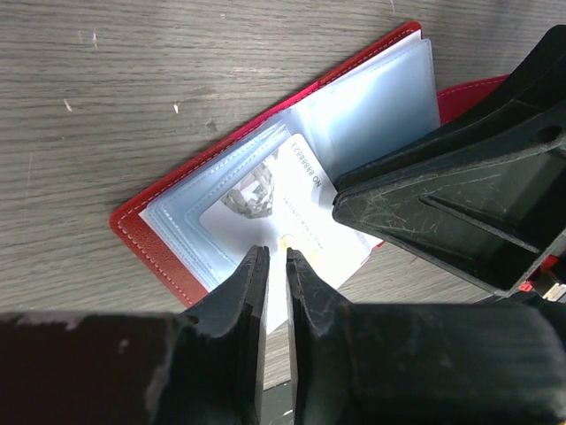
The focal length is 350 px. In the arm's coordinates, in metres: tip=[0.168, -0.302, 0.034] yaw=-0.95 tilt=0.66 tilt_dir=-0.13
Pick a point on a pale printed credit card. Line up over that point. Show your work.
Pale printed credit card: at (278, 208)
Where the gripper would land: (264, 245)
Offset right in the picture ≈ 0.007 m
Offset up in the picture ≈ 0.017 m
Picture right, in the arm's axes = (cos(yaw), sin(yaw)) = (cos(-0.95), sin(-0.95)) = (0.582, -0.813)
Picture up, in the arm's axes = (-sin(yaw), cos(yaw)) = (0.813, 0.582)
Move = offset right × picture right + offset up × picture up = 0.007 × (0.582, -0.813) + 0.017 × (0.813, 0.582) = (0.018, 0.004) m
Target = tip + move = (0.168, -0.302) + (0.018, 0.004) = (0.186, -0.298) m
Length of the move = √(0.018² + 0.004²) = 0.018 m
Lined up before moving (within 0.02 m)? 0.018 < 0.02, so yes
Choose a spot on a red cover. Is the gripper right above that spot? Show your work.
Red cover: at (456, 99)
Where the gripper would land: (264, 245)
Offset right in the picture ≈ 0.115 m
Offset up in the picture ≈ 0.059 m
Picture right, in the arm's axes = (cos(yaw), sin(yaw)) = (cos(-0.95), sin(-0.95)) = (0.582, -0.813)
Picture up, in the arm's axes = (-sin(yaw), cos(yaw)) = (0.813, 0.582)
Move = offset right × picture right + offset up × picture up = 0.115 × (0.582, -0.813) + 0.059 × (0.813, 0.582) = (0.115, -0.059) m
Target = tip + move = (0.168, -0.302) + (0.115, -0.059) = (0.283, -0.361) m
Length of the move = √(0.115² + (-0.059)²) = 0.129 m
Lined up (within 0.02 m)? 0.129 ≥ 0.02, so no
